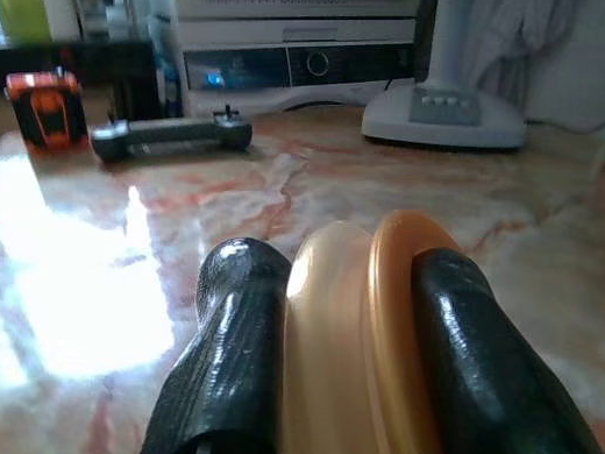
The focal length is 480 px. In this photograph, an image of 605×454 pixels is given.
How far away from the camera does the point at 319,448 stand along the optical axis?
0.225 ft

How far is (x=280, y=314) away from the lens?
0.08 metres

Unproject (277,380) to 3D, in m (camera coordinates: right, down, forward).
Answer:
(-0.003, 0.021, 0.063)

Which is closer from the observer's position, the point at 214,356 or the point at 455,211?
the point at 214,356

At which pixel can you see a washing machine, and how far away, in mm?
(298, 66), 1009 mm

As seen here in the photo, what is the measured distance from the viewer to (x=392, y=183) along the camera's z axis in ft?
1.82

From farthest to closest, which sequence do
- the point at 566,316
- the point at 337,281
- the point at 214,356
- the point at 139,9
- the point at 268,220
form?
the point at 139,9
the point at 268,220
the point at 566,316
the point at 337,281
the point at 214,356

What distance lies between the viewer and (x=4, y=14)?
0.99 m

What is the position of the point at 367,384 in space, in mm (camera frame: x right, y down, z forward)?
(10, 24, 70)

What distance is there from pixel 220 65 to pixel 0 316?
0.76m

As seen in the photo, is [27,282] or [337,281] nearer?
[337,281]

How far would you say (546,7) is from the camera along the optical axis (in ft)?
2.82

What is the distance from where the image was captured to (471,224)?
0.45 meters

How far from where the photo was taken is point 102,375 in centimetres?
27.4

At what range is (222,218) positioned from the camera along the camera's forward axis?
46.4 centimetres

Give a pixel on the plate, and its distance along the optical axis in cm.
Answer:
(344, 375), 7.2 cm

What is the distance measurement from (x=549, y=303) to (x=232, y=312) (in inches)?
12.14

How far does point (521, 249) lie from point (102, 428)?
34.4cm

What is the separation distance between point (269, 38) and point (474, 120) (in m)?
0.49
